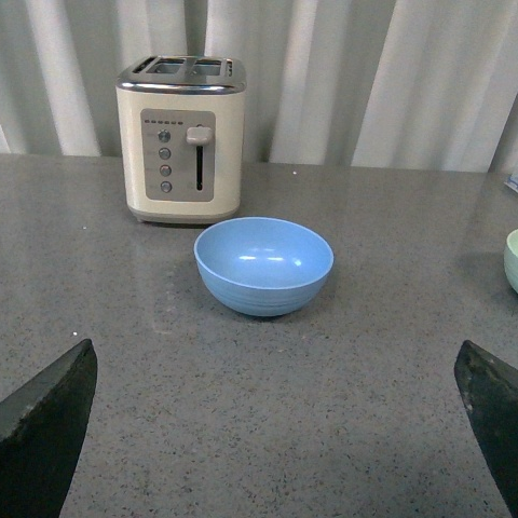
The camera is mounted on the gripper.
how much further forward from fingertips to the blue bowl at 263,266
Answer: About 33.3 centimetres.
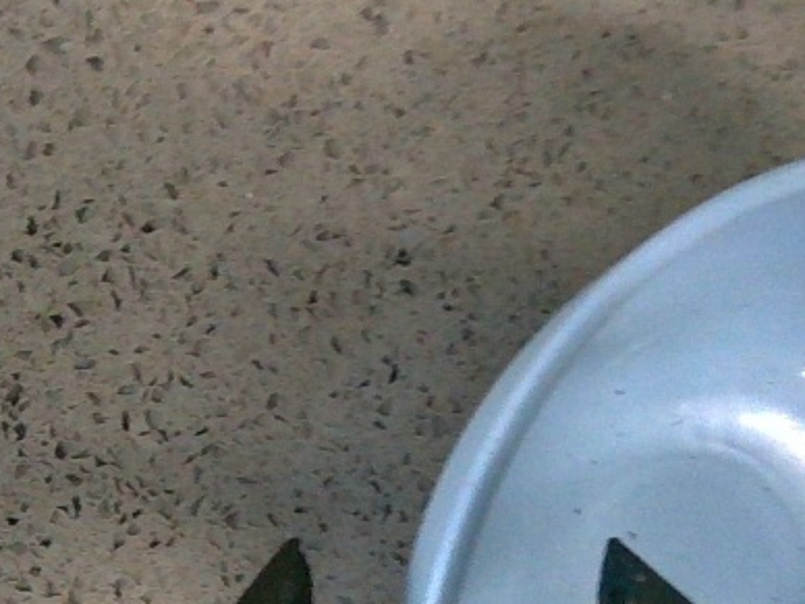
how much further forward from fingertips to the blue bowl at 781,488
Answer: About 4.0 centimetres.
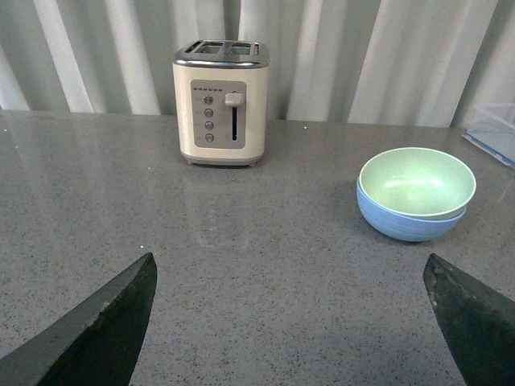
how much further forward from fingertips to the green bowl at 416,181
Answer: About 33.0 centimetres.
